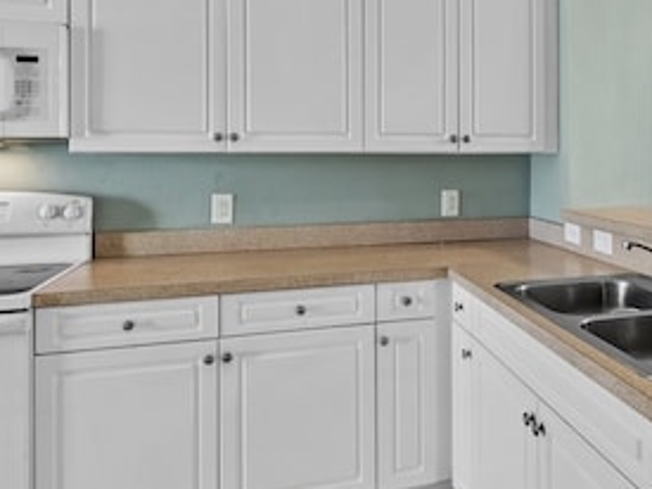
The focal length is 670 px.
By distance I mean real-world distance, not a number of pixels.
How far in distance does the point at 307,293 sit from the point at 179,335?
1.35 feet

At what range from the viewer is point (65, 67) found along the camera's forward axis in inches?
92.8

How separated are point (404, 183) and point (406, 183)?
0.01 meters

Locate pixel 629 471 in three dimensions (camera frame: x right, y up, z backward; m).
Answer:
(0.55, -0.41, -1.20)

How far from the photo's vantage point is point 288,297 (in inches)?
91.8

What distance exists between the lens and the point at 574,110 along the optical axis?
2.58m

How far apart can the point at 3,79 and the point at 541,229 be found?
2.11 m

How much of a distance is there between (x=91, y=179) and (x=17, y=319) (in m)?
0.75

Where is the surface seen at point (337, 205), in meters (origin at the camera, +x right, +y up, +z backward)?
(0.07, 0.18, -2.92)

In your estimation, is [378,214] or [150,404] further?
[378,214]

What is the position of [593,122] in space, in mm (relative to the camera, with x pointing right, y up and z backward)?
(1107, 499, -2588)

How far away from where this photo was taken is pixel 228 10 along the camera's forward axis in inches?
96.1

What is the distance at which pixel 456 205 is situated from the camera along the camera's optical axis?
299 cm

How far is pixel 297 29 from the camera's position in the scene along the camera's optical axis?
2.49 m

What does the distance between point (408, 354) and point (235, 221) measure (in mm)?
932

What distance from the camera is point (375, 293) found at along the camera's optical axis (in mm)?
2372

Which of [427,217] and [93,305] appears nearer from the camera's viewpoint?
[93,305]

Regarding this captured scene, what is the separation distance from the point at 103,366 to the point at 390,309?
90 cm

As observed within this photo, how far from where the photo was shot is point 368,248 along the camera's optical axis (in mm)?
2888

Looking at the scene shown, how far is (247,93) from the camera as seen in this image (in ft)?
8.21

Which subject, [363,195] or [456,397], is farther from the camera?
[363,195]
